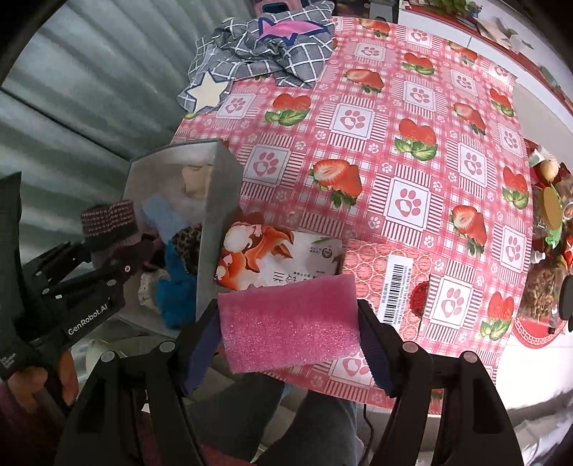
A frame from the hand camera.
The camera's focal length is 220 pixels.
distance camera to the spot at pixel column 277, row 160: 355 mm
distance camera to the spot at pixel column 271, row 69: 363 mm
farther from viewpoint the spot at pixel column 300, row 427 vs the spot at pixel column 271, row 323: the spot at pixel column 300, row 427
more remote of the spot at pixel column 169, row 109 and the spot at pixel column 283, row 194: the spot at pixel column 169, row 109
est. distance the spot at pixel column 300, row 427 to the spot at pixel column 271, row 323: 377 mm
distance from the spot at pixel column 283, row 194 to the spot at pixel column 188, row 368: 310 mm
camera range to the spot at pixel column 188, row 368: 64 mm
